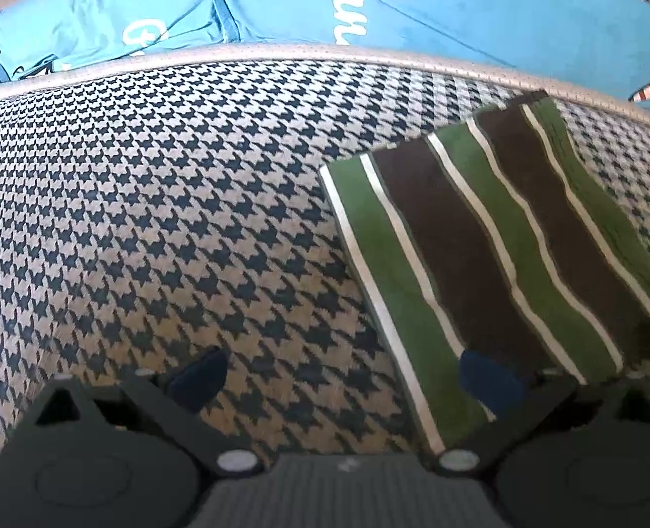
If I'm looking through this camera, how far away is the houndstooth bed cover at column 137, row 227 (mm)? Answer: Roughly 263 mm from the viewpoint.
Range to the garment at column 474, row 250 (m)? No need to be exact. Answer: Approximately 0.21 m.
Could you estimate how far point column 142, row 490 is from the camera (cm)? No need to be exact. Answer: It's 5 cm away.
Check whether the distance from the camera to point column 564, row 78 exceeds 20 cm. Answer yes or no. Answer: yes
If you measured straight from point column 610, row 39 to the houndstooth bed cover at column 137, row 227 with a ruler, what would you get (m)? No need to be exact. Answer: Looks like 0.59 m.
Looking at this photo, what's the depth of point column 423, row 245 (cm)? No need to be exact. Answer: It's 22 cm away.
